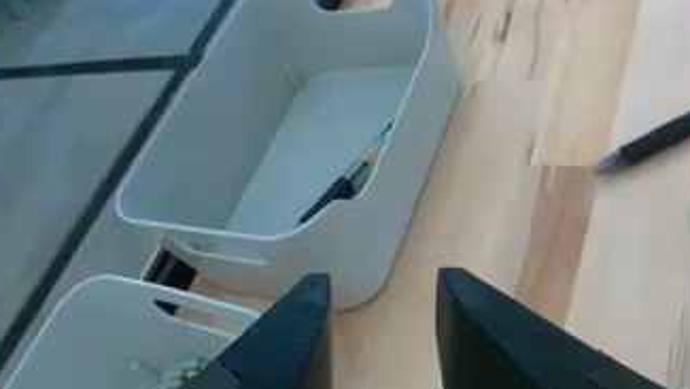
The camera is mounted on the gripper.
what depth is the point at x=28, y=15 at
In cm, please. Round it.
Estimated at 320 centimetres.

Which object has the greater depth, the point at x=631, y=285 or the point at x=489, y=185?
The point at x=489, y=185 is the more distant one.

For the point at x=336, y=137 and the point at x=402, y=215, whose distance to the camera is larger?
the point at x=336, y=137

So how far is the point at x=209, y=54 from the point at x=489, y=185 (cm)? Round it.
Estimated: 19 centimetres.

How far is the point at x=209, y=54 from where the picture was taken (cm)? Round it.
Around 43 centimetres.

